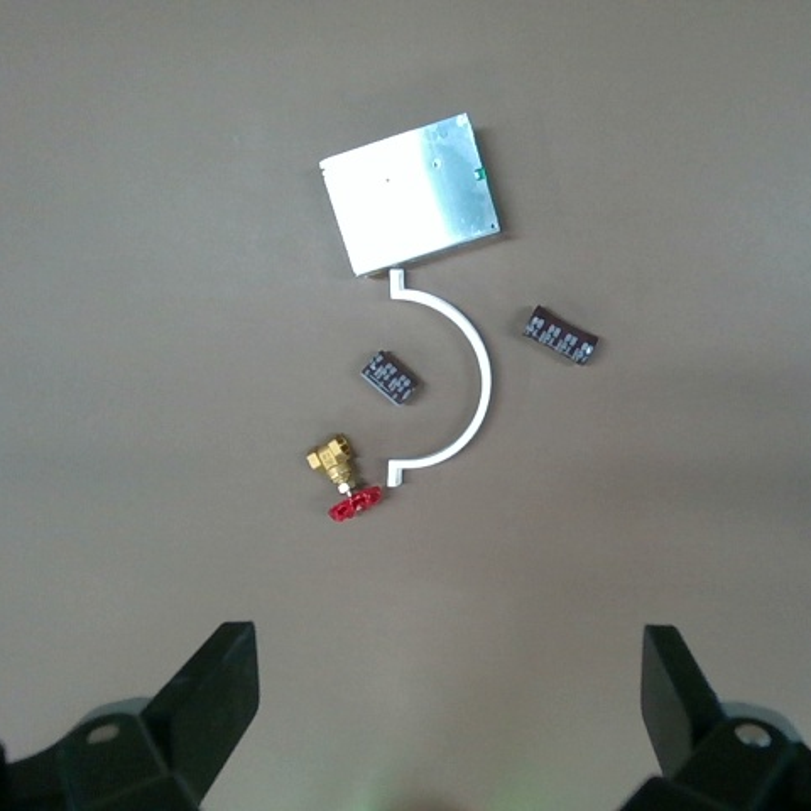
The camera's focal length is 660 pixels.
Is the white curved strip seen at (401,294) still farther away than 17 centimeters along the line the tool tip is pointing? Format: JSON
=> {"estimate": true}
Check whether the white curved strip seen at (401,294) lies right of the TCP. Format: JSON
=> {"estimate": false}
